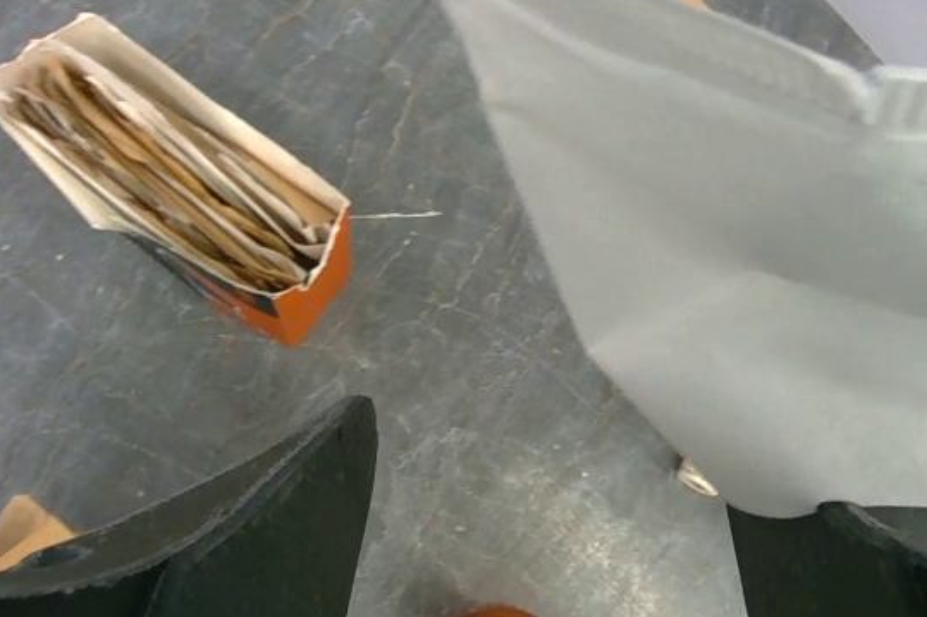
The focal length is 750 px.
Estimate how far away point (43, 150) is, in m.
0.285
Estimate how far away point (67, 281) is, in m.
0.395
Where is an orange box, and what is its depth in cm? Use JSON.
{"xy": [281, 315], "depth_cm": 32.6}
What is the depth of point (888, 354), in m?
0.084
